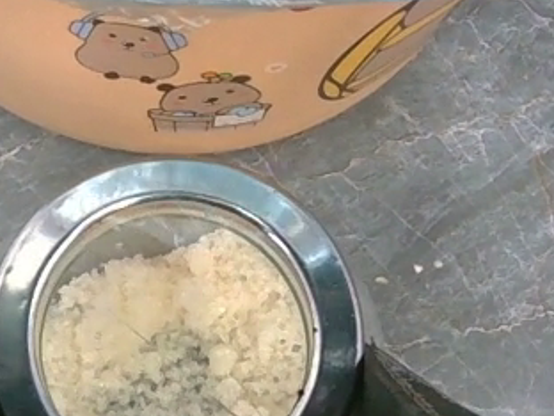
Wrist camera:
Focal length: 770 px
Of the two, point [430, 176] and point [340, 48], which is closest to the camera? Point [340, 48]
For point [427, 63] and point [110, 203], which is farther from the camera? Point [427, 63]
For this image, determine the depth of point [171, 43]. About 168 millimetres
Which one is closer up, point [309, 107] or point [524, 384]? Point [309, 107]
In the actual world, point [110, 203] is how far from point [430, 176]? About 153 millimetres
